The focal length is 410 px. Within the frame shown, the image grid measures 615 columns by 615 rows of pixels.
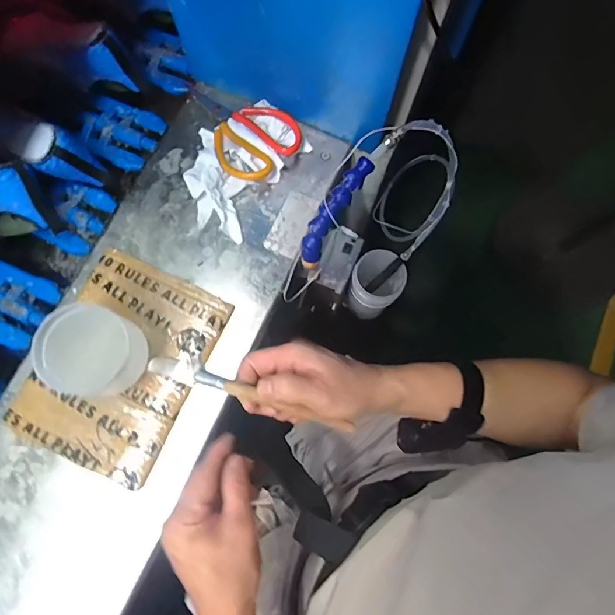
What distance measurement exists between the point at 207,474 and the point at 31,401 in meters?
0.250

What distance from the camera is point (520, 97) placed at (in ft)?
3.651

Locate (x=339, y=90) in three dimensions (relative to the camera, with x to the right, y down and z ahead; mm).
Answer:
(40, -266, 501)

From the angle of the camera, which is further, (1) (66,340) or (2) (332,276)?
(2) (332,276)

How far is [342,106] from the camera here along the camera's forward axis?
52.3cm

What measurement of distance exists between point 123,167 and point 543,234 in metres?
1.448

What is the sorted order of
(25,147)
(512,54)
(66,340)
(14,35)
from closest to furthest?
(66,340) < (25,147) < (14,35) < (512,54)

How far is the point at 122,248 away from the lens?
524 mm

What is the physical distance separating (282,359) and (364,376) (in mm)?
73

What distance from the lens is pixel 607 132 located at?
996 millimetres

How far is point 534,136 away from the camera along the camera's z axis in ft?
3.939

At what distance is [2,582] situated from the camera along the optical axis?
43.4 centimetres

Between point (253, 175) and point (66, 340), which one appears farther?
point (253, 175)

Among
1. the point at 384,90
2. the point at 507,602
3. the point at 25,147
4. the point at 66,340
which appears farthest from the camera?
the point at 25,147

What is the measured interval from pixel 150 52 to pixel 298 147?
0.321 m

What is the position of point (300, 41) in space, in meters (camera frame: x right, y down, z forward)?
(-0.007, -0.293, 0.449)

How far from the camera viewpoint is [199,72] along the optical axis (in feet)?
1.854

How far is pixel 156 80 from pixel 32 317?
403mm

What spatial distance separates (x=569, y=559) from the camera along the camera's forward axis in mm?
237

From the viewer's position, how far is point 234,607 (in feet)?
1.021

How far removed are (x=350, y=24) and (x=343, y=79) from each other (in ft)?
0.252

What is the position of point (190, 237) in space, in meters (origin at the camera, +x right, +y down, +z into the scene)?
(-0.151, -0.091, 0.527)

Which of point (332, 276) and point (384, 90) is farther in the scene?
point (332, 276)
